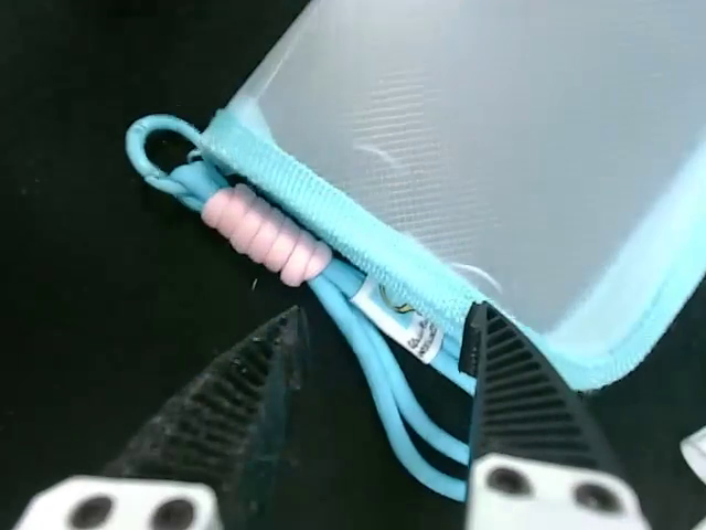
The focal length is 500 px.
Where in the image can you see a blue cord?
[370,370]

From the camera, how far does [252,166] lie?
0.426 ft

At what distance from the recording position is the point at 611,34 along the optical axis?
14.7 cm

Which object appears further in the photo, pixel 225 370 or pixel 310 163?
pixel 310 163

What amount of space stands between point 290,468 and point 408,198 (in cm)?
8.8

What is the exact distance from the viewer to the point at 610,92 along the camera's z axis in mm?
148

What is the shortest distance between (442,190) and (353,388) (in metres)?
0.065

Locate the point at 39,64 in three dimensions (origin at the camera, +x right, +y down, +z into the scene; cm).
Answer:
(-8.5, -5.4, 13.8)

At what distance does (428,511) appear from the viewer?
0.155 m

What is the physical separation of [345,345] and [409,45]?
88mm

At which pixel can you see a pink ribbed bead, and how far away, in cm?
[266, 234], 13.5 cm

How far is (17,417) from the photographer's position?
0.145 metres

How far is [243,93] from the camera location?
0.137 m

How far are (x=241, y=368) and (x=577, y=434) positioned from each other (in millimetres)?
66

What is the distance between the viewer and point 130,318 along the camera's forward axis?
0.475ft

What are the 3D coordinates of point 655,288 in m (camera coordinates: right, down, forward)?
(0.090, 0.008, 0.147)

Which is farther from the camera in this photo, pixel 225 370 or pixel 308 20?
pixel 308 20

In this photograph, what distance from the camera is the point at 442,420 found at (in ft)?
0.499

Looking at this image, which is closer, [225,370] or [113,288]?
[225,370]
